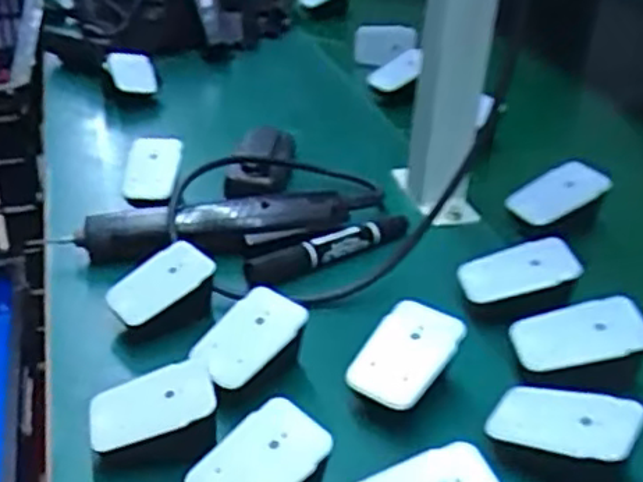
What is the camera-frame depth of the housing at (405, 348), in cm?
44.4
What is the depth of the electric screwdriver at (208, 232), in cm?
58.9
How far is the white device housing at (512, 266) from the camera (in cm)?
50.8
